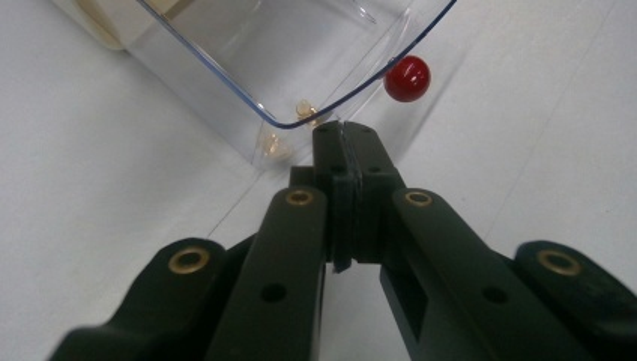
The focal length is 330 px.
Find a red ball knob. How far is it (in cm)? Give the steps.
Position in the image: (407, 77)
Opposite edges: (392, 96), (425, 63)
Span in the image = sqrt((425 - 392)**2 + (96 - 63)**2) = 47 px
Physical span ~ 1.7 cm
Depth = focal length * physical span / span in the image = 330 * 1.7 / 47 = 11.9 cm
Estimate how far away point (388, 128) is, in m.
0.150
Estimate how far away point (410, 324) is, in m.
0.073
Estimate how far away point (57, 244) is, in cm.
12.5
